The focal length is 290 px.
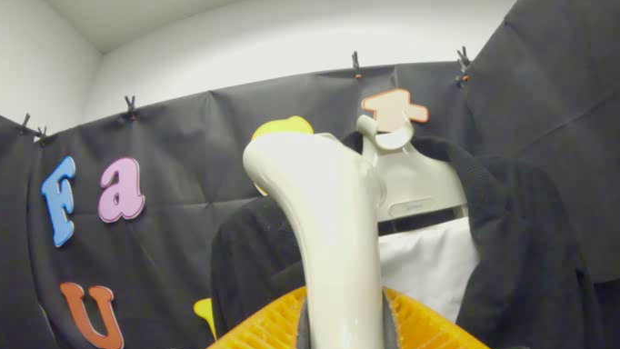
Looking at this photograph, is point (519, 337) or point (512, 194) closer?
point (519, 337)

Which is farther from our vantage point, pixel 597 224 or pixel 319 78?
pixel 319 78

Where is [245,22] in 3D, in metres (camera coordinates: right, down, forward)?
(-0.305, -0.742, 1.077)

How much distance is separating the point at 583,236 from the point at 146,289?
3.673 feet

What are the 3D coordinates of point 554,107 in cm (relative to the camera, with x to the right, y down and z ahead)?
(52.6, -17.1, 45.7)

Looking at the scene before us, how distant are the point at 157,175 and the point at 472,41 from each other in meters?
1.285

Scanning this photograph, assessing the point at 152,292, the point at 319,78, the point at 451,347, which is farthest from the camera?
the point at 319,78

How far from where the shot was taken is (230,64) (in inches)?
38.32

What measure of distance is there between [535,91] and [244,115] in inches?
31.83

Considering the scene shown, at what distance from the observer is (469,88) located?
32.75 inches

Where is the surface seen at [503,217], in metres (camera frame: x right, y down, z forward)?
(0.177, 0.048, 0.227)

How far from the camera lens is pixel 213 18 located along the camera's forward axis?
1127mm

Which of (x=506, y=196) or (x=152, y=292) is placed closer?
(x=506, y=196)

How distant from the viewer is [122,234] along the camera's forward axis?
743 millimetres

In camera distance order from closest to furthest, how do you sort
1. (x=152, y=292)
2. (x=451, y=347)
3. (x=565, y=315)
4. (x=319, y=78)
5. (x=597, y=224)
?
(x=451, y=347) < (x=565, y=315) < (x=597, y=224) < (x=152, y=292) < (x=319, y=78)

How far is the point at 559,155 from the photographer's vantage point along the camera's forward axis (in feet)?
1.529

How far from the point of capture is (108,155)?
2.733 feet

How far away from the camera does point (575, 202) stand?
42.7 centimetres

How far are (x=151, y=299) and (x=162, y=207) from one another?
31.5cm

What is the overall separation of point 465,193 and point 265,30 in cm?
108.9

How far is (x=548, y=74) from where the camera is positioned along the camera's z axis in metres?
0.447

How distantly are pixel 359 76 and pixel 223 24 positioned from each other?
0.706 m

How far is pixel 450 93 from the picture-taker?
87.8cm
